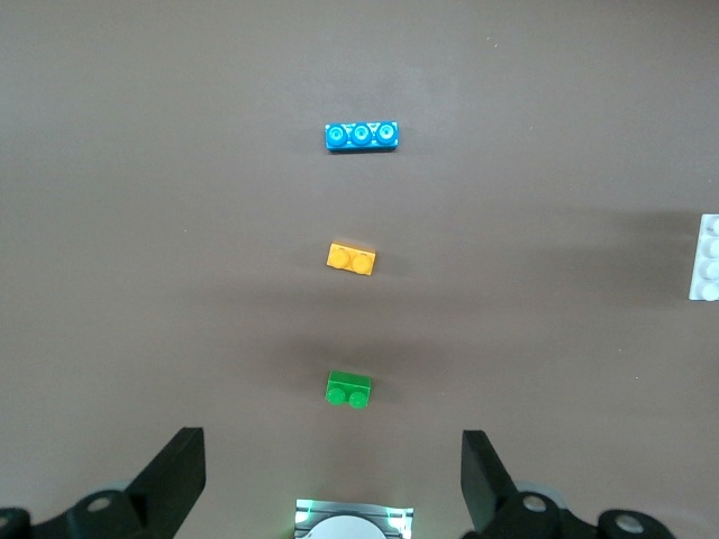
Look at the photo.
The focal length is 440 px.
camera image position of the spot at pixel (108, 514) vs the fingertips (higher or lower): lower
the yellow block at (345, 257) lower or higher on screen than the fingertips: higher
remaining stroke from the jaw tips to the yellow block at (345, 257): 44 centimeters
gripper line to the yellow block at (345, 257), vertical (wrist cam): up 5 centimeters
